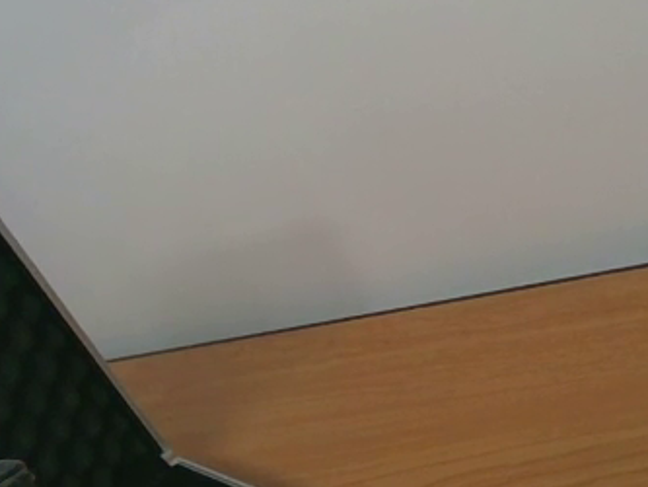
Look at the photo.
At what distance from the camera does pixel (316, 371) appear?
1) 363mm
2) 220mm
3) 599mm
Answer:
3
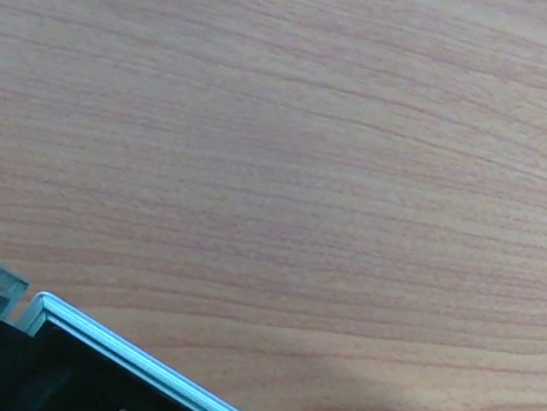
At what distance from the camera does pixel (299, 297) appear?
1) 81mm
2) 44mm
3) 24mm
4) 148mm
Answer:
4
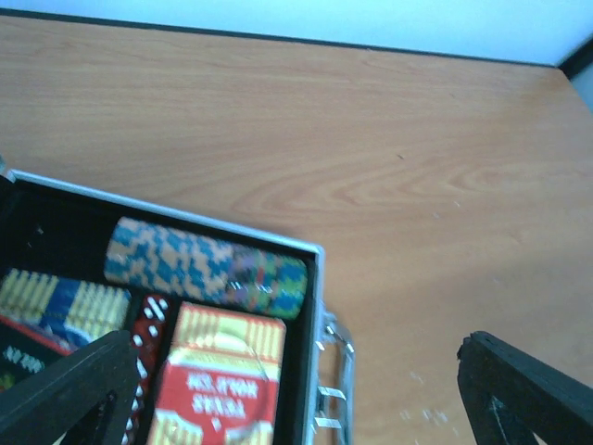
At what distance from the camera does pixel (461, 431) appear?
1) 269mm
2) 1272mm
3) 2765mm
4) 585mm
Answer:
1
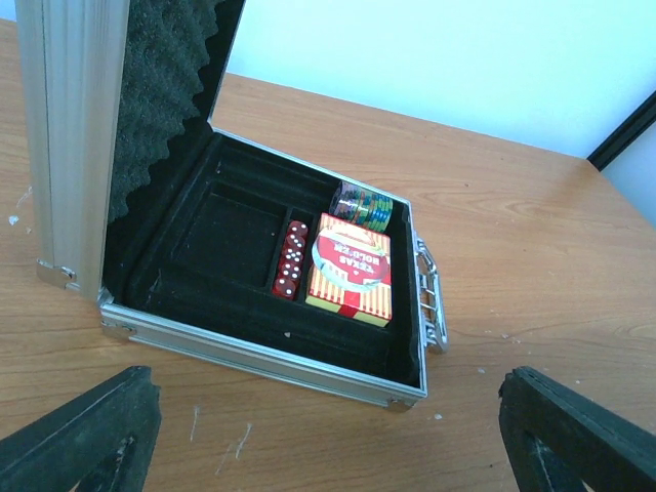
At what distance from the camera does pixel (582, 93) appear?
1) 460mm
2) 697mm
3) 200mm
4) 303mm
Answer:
2
